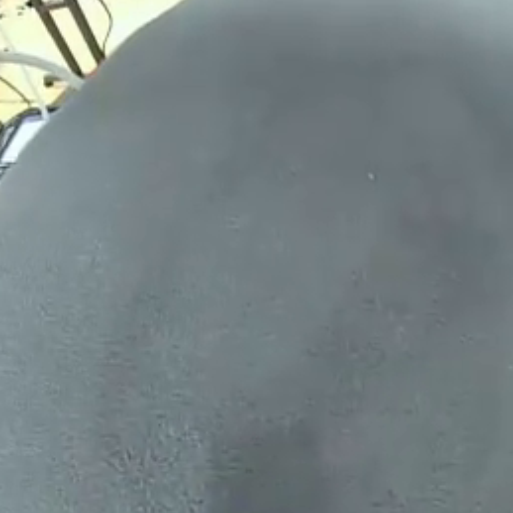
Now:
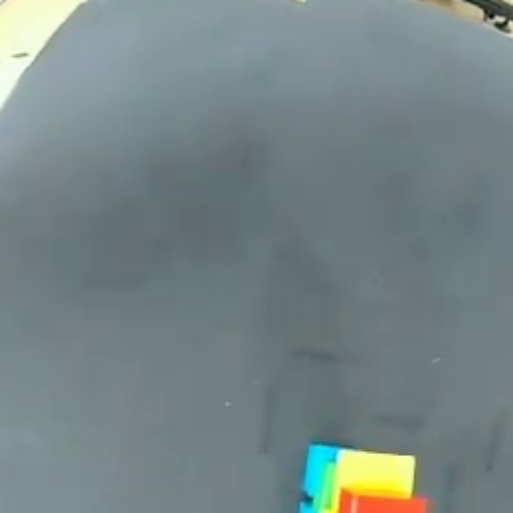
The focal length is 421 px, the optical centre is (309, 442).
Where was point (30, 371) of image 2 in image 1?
[317, 206]
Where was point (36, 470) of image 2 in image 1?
[265, 412]
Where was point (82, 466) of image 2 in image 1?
[396, 443]
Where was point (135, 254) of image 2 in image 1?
out of view
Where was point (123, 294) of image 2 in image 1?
out of view
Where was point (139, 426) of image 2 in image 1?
out of view
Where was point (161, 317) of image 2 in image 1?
out of view
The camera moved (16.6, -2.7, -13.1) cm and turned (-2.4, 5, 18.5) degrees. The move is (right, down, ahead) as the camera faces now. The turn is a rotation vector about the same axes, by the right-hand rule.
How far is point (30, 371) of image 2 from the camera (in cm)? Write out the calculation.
In image 1: (317, 206)
Lens distortion: too large to triangulate
Depth by eye ~ 24.9 cm
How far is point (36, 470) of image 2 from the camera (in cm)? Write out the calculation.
In image 1: (265, 412)
Lens distortion: too large to triangulate
Depth by eye ~ 25.0 cm
